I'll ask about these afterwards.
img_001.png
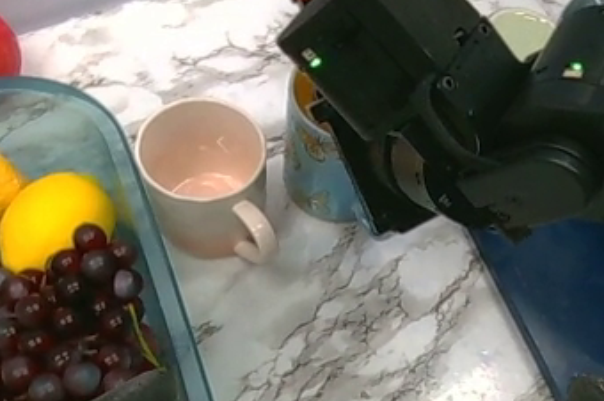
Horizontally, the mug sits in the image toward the left.
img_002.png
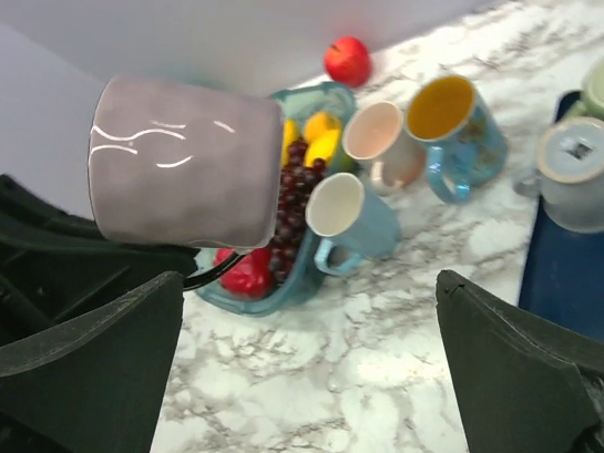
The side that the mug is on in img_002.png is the right.
